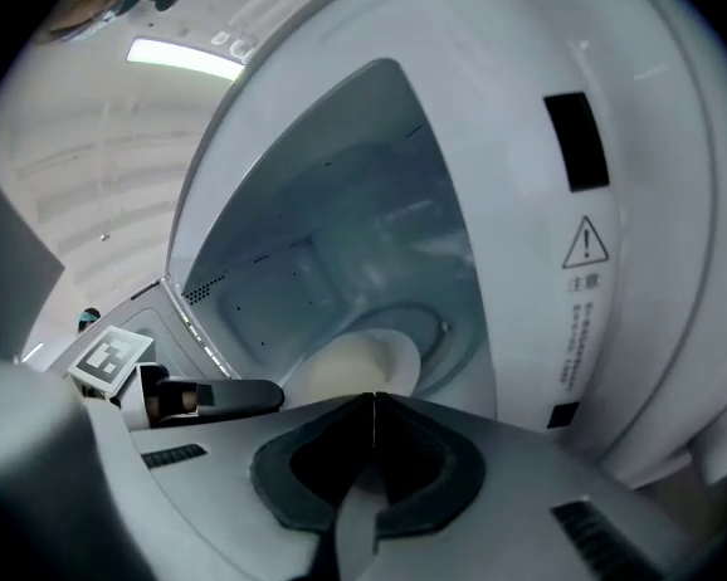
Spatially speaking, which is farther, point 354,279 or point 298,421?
point 354,279

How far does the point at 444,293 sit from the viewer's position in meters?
0.274

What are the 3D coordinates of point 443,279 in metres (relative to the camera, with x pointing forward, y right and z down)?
(0.307, 0.136, -0.019)

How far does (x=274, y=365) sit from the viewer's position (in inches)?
10.37

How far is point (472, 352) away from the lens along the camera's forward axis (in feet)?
0.507

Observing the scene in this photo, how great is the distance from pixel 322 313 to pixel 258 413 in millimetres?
249

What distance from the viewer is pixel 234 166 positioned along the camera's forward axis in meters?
0.061

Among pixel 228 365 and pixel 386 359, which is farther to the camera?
pixel 228 365

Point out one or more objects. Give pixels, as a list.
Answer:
- plate (354, 361)

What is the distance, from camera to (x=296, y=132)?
5.1cm

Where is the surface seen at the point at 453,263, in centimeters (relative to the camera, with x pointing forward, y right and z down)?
(29.6, 15.0, -4.6)

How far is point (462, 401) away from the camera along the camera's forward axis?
11.8 centimetres

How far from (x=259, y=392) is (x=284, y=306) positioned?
0.181 metres

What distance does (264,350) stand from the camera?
0.850ft

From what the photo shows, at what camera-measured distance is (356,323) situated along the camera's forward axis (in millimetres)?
324

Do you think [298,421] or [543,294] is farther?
[298,421]

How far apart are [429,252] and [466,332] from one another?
0.558ft

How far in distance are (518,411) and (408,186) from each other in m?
0.299
